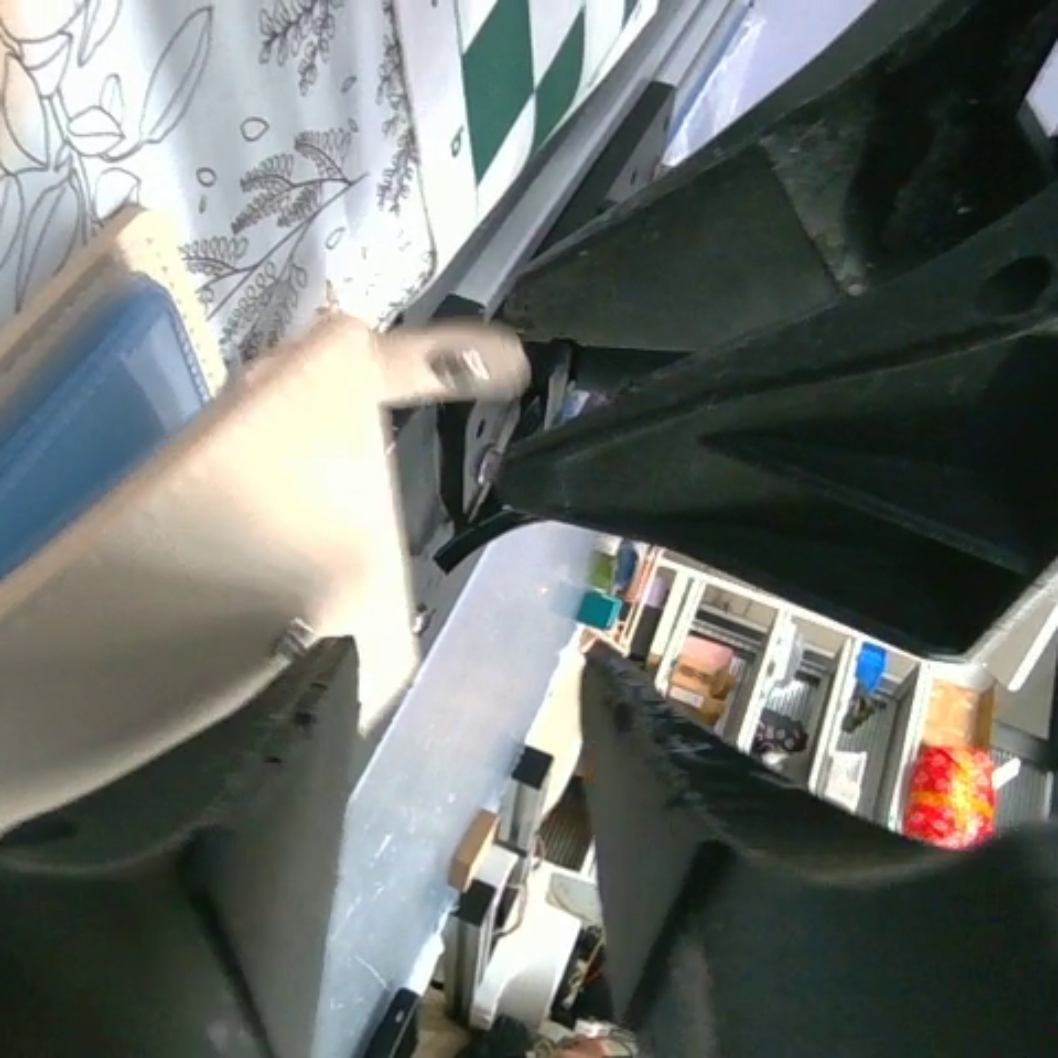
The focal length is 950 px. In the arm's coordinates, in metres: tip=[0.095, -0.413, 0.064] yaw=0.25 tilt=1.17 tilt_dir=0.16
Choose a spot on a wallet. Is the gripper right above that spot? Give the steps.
Wallet: at (111, 530)
Going straight down, the gripper lands at: (168, 546)
Error right in the picture ≈ -0.024 m
Error up in the picture ≈ 0.045 m
Picture right, in the arm's axes = (cos(yaw), sin(yaw)) = (cos(0.25), sin(0.25)) = (0.969, 0.247)
Picture up, in the arm's axes = (-sin(yaw), cos(yaw)) = (-0.247, 0.969)
Move = error right * picture right + error up * picture up = -0.024 * (0.969, 0.247) + 0.045 * (-0.247, 0.969) = (-0.034, 0.038) m
Target = tip + move = (0.095, -0.413) + (-0.034, 0.038) = (0.061, -0.375) m
Distance to move = sqrt((-0.034)^2 + 0.038^2) = 0.051 m
Lined up (within 0.02 m)? 0.051 >= 0.02, so no
